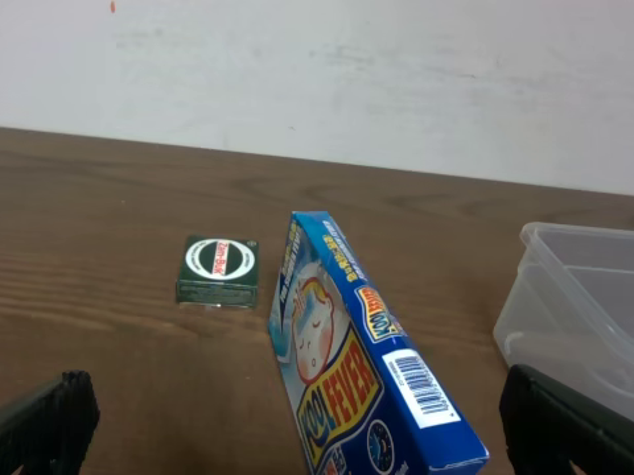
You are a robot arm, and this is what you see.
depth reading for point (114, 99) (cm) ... 53.5
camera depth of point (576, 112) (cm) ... 58.9
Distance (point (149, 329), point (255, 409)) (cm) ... 10.1
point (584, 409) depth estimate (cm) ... 7.2
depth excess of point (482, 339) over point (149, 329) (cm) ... 4.8
